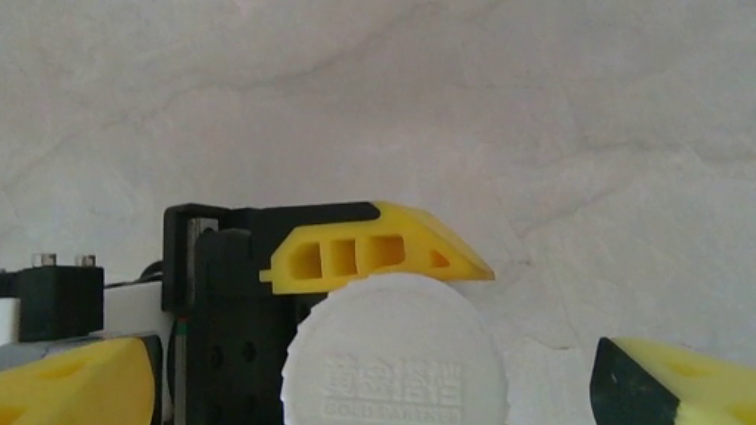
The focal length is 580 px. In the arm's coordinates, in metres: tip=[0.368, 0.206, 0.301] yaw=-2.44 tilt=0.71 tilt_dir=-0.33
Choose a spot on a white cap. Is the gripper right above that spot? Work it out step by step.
White cap: pixel (394, 390)
Where the gripper would land: (393, 357)
Gap right in the image ≈ 0.000 m
Gap up in the image ≈ -0.006 m
Image right, in the arm's axes = (cos(yaw), sin(yaw)) = (cos(-2.44), sin(-2.44)) = (-0.764, -0.645)
Image up, in the arm's axes = (-sin(yaw), cos(yaw)) = (0.645, -0.764)
Move = gap right * image right + gap up * image up = 0.000 * (-0.764, -0.645) + (-0.006) * (0.645, -0.764) = (-0.004, 0.005) m
Target = tip + move = (0.368, 0.206) + (-0.004, 0.005) = (0.364, 0.211) m
Length of the move = sqrt((-0.004)^2 + 0.005^2) = 0.006 m
Lined up (within 0.02 m)? 0.006 < 0.02, so yes
